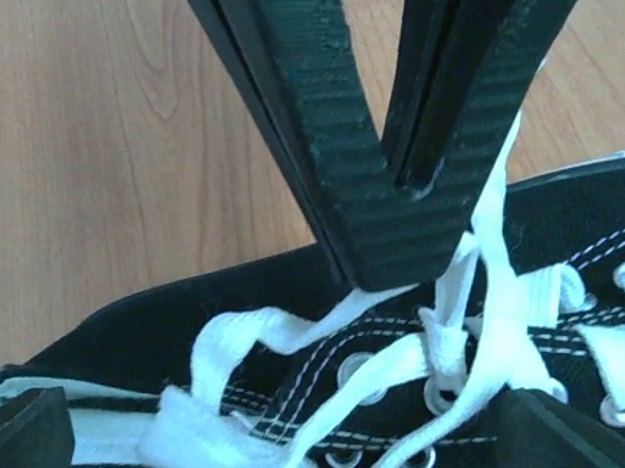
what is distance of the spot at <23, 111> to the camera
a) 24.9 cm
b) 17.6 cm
a) 24.9 cm
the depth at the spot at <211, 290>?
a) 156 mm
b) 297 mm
a) 156 mm
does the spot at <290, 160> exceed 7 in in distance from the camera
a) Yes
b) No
b) No
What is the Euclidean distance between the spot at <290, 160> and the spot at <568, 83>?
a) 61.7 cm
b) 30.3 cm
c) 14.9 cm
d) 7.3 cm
c) 14.9 cm
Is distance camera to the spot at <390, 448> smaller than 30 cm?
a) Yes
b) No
a) Yes
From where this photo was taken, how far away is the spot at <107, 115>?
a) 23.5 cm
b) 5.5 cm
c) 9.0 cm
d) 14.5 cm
a) 23.5 cm
